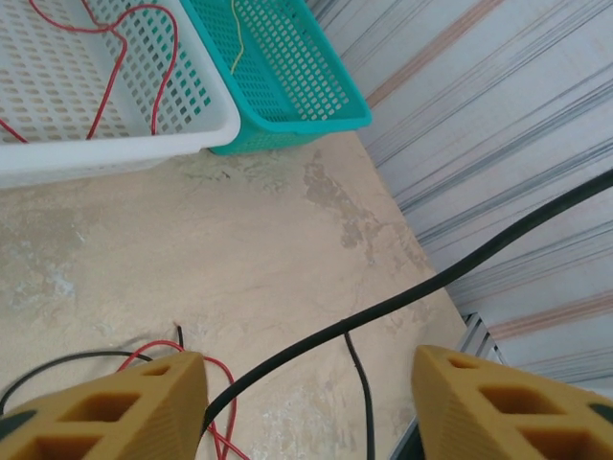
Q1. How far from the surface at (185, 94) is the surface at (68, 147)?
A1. Roughly 15.9 cm in a straight line.

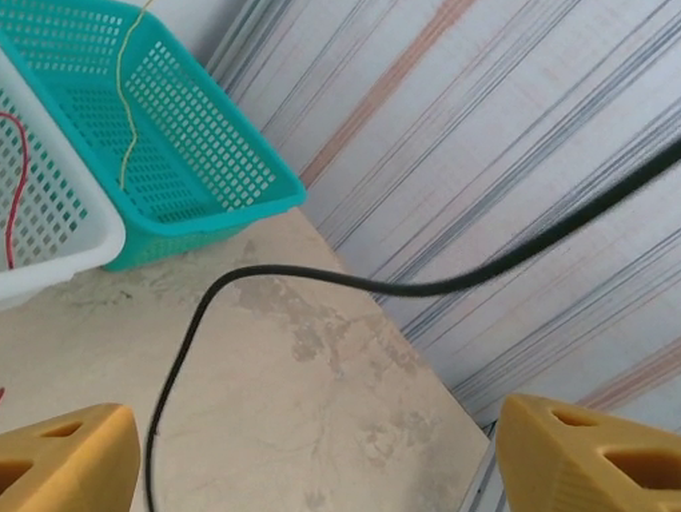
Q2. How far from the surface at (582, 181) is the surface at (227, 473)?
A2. Roughly 55.1 cm in a straight line.

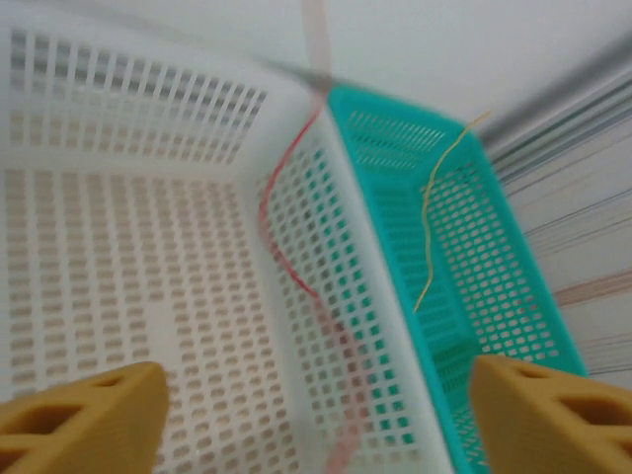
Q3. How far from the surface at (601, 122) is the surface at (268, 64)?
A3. Roughly 51.2 cm in a straight line.

